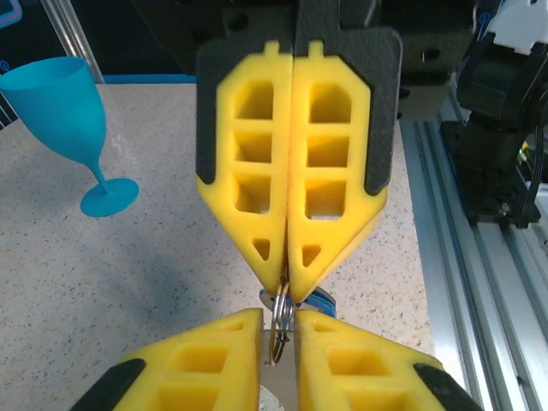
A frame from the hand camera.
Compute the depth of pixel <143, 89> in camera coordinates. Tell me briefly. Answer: Estimated at 687 mm.
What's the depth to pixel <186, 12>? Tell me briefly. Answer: Pixel <186, 12> sits about 97 mm away.
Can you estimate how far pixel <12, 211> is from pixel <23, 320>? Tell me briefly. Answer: Somewhere around 190 mm.
